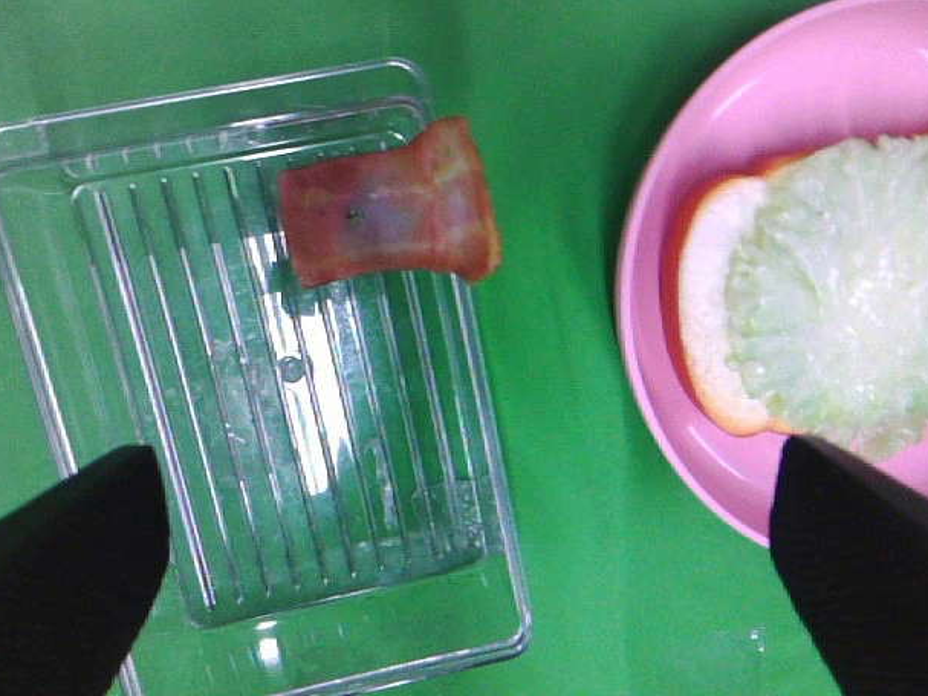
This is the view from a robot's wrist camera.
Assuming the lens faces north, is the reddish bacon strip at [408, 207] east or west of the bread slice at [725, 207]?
west
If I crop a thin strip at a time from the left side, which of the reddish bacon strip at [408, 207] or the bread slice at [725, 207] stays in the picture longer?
the bread slice
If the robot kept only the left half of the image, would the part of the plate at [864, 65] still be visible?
no
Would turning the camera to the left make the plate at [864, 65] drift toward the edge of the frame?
yes
